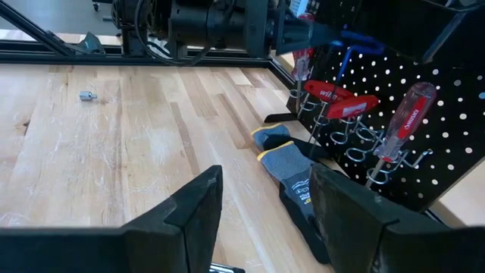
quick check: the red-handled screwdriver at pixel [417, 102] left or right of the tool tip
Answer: right
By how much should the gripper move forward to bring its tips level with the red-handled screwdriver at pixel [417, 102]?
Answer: 13.5 centimeters
